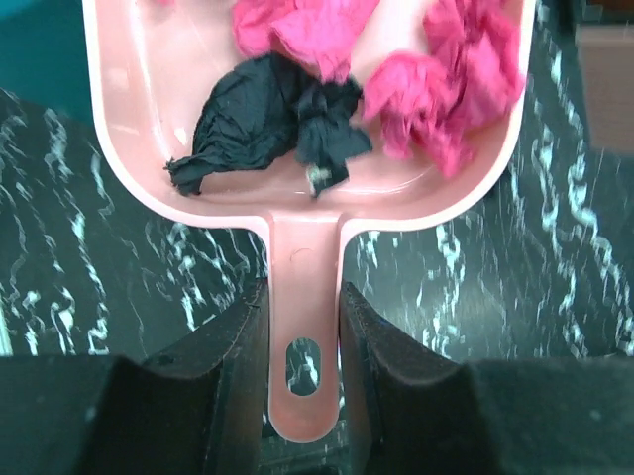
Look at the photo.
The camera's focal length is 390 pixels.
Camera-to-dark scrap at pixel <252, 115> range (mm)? 141 mm
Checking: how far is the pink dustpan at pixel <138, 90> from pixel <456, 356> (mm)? 445 mm
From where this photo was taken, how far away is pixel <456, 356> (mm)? 462 mm
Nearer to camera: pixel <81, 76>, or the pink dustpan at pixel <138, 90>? the pink dustpan at pixel <138, 90>
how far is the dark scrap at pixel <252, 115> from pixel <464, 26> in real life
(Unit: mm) 79 mm
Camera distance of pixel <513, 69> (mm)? 120 mm
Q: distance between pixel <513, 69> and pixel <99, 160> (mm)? 466 mm
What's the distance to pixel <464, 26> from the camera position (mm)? 130 mm
